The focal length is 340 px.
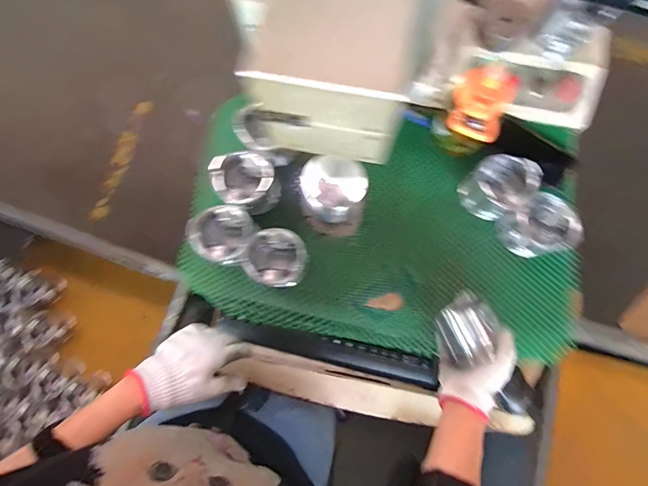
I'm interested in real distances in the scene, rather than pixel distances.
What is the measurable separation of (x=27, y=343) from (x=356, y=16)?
3.931ft

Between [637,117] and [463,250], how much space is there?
6.973 ft

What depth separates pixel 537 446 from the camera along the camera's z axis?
0.636 meters

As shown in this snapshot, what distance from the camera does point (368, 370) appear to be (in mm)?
676

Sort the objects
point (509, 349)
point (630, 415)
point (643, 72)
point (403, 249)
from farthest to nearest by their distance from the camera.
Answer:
1. point (643, 72)
2. point (630, 415)
3. point (403, 249)
4. point (509, 349)

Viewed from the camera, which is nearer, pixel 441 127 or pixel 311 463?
pixel 311 463

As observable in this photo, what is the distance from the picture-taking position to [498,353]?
48.7 cm

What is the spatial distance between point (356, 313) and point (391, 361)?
0.445 feet

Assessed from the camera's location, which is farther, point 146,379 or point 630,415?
point 630,415

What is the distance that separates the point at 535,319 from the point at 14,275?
132.8 centimetres

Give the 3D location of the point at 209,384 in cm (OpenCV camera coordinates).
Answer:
(-14.6, 18.1, 44.2)

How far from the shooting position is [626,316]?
137.4 centimetres

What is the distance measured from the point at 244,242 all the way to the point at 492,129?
40.0cm

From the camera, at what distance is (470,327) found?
0.511m

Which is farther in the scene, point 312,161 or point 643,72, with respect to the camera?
point 643,72

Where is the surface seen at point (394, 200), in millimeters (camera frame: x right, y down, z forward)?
(128, -78, 628)

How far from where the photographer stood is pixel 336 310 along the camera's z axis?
1.968 ft

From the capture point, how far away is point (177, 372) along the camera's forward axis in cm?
42.5

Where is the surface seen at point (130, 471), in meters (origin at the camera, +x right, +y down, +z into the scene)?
(-0.148, 0.175, 0.264)

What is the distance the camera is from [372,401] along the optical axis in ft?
2.066

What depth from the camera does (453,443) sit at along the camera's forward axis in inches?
17.13

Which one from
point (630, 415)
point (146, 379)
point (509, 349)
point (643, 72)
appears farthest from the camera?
point (643, 72)

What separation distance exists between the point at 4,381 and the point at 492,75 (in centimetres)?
135.6
